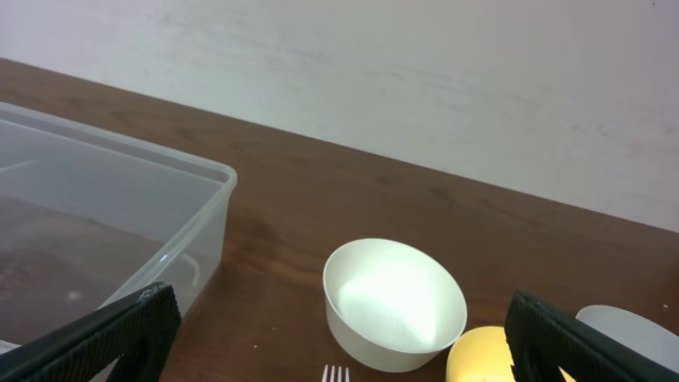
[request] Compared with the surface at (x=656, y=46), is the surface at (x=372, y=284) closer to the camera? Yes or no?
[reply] Yes
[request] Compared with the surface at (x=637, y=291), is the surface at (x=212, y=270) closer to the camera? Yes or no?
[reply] Yes
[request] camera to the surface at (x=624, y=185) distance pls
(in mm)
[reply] 561 millimeters
